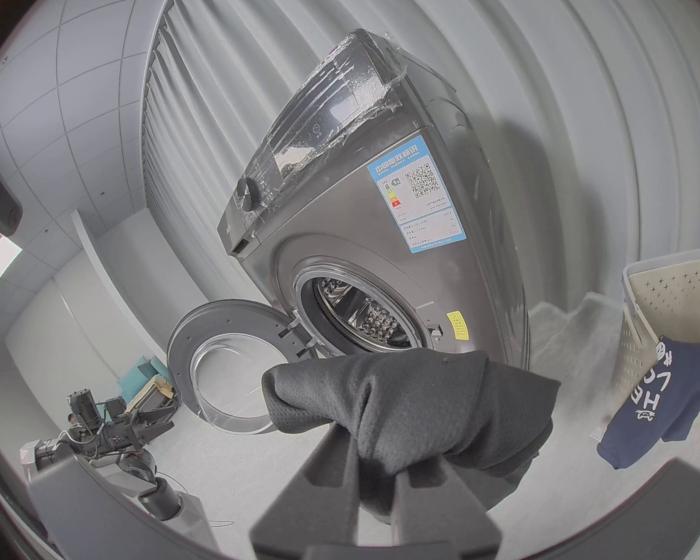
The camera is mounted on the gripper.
Which one is more in the foreground, the surface at 276,462 or the surface at 410,294?
=> the surface at 410,294
Camera distance of the surface at 336,264?
=> 36.3 cm
Would you say the surface at 527,136 is behind the surface at 478,129, depth-wise, from the camera's view? Reply YES or NO.
=> NO
Estimate depth: the surface at 560,258.
=> 52.6 cm
What's the camera's distance to the surface at 196,177?
=> 146.6 cm
